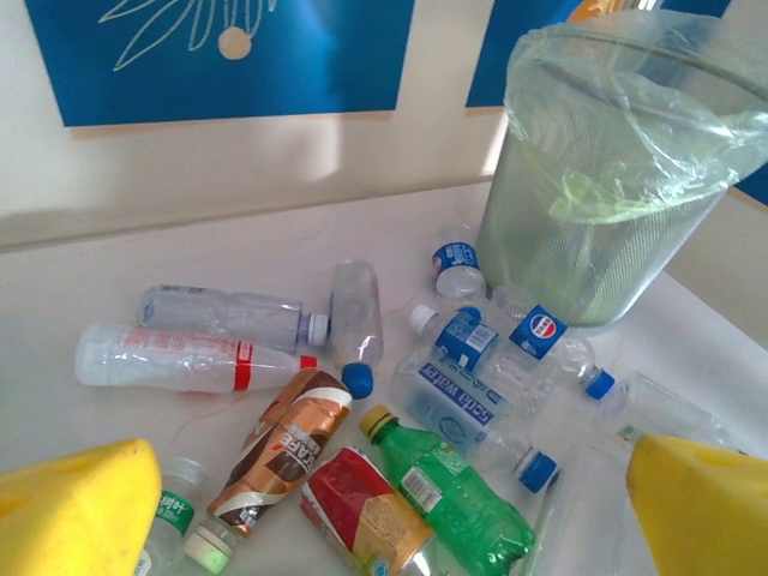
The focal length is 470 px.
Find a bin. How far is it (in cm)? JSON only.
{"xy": [576, 240], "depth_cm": 48.0}
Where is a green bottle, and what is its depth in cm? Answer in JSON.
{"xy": [450, 492], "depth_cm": 35.0}
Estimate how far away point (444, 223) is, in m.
0.71
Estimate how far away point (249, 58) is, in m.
0.55
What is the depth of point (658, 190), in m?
0.41
